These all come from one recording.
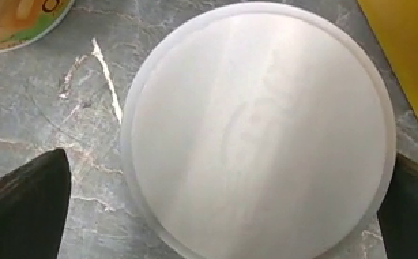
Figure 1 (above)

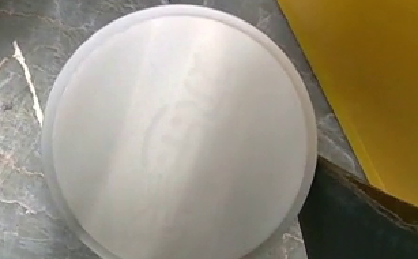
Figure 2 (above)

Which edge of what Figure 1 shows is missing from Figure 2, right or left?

left

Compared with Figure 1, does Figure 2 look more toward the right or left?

right

